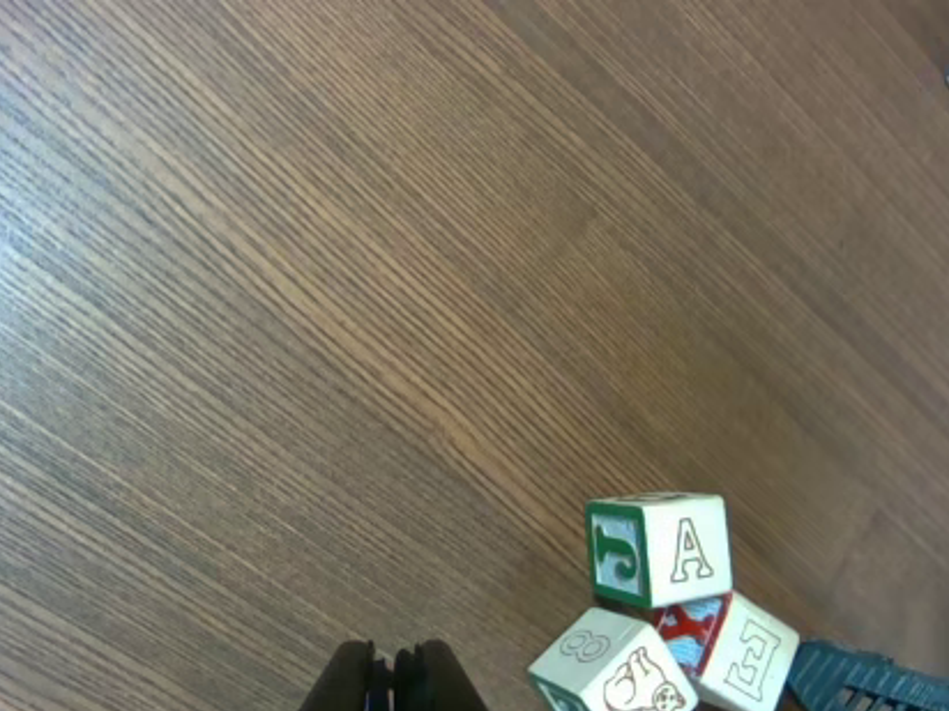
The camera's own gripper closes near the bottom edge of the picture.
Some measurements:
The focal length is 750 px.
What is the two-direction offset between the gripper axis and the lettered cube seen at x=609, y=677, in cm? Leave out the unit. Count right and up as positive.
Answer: [5.8, -8.3]
